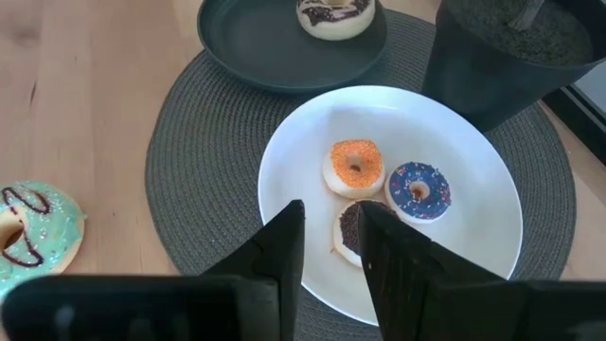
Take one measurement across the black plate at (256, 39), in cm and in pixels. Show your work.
Physical size ≈ 18.0 cm
Edge pixels: (204, 46), (383, 46)
Apparent size = 383 − 204 = 179 px
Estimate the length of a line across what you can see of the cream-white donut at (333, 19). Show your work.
Physical size ≈ 7.6 cm
Edge pixels: (298, 20), (371, 20)
Apparent size = 371 − 298 = 73 px
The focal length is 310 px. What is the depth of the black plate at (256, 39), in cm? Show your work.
Distance = focal length × physical size ÷ apparent size = 310 × 18.0 ÷ 179 = 31.2 cm
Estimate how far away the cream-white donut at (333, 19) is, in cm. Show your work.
Distance = focal length × physical size ÷ apparent size = 310 × 7.6 ÷ 73 = 32.3 cm
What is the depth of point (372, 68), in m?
0.32
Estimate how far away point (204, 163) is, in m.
0.26
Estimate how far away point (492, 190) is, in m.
0.24
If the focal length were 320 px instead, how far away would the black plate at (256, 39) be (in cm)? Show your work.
Distance = focal length × physical size ÷ apparent size = 320 × 18.0 ÷ 179 = 32.2 cm
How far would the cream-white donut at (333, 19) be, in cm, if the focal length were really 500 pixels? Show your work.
Distance = focal length × physical size ÷ apparent size = 500 × 7.6 ÷ 73 = 52.1 cm
